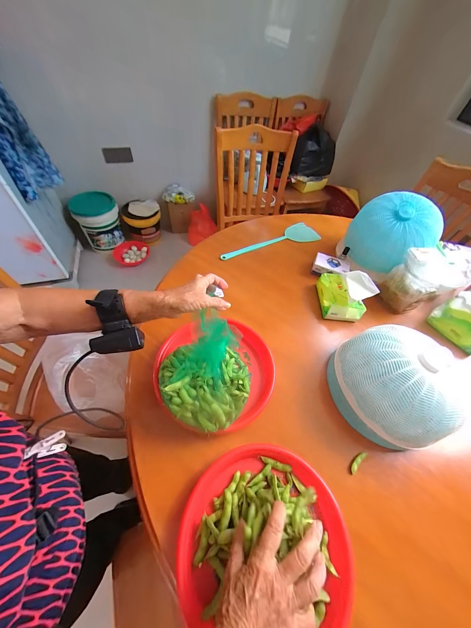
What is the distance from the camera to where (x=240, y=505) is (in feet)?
1.21

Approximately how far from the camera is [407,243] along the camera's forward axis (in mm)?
645

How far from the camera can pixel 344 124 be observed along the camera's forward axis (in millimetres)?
1703

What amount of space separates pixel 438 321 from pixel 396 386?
0.39m

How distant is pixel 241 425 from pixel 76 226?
5.676ft

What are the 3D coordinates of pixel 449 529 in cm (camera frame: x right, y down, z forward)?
(36.9, 37.2, 39.3)

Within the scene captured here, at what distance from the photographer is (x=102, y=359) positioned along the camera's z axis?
24.39 inches

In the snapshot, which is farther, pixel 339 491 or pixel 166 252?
pixel 166 252

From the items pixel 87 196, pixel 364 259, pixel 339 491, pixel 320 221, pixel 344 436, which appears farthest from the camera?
pixel 87 196

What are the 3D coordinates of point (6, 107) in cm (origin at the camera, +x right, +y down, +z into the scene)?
(-91.6, -82.7, 91.0)

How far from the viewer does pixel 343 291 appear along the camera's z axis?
60.7 cm

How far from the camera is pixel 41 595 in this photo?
0.27m

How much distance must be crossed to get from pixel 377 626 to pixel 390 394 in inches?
12.93

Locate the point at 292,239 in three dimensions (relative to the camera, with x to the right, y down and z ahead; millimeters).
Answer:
(211, -276, 844)

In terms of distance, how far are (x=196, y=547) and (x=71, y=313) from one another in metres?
0.39

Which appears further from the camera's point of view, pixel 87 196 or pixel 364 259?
pixel 87 196

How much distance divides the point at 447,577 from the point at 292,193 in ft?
6.24

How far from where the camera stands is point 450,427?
390 millimetres

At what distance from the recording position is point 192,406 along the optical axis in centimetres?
39.3

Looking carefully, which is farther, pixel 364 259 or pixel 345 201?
pixel 345 201

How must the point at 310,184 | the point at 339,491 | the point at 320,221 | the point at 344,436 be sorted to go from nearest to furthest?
1. the point at 339,491
2. the point at 344,436
3. the point at 320,221
4. the point at 310,184

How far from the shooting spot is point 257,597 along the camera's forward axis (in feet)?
0.81

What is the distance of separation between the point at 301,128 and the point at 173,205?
3.508 ft
